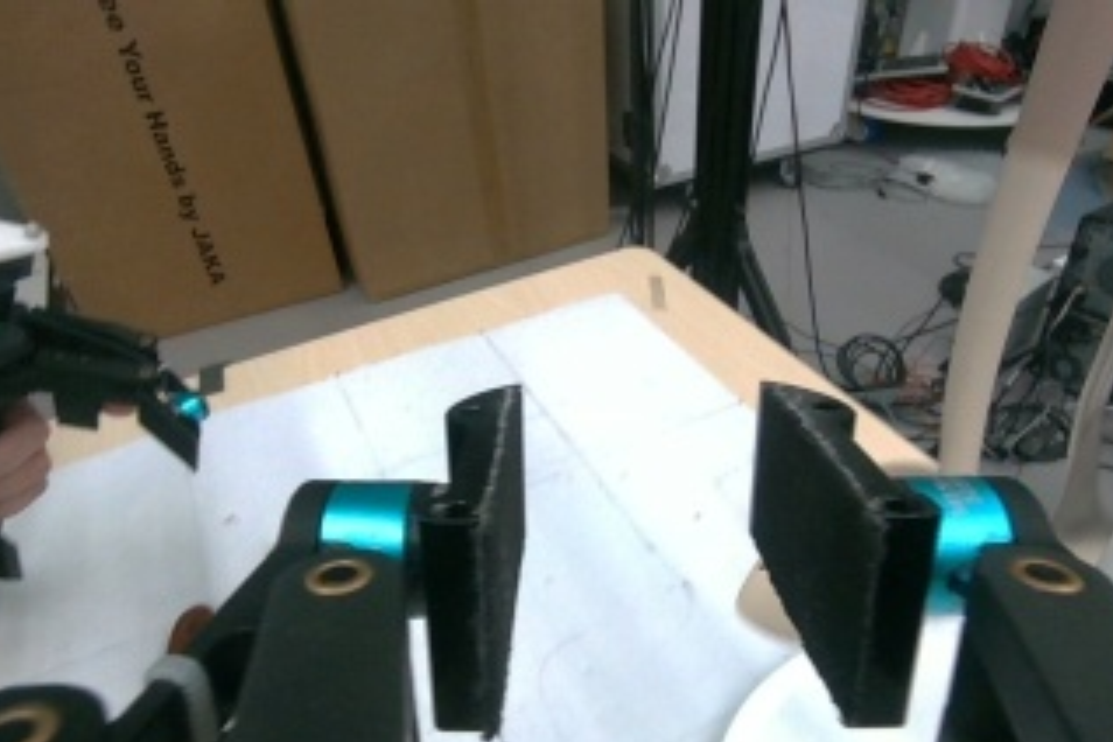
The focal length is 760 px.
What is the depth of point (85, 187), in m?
1.66
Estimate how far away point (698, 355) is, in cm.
64.7
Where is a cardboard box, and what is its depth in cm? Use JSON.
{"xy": [127, 92], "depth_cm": 159.5}
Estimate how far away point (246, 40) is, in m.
1.64
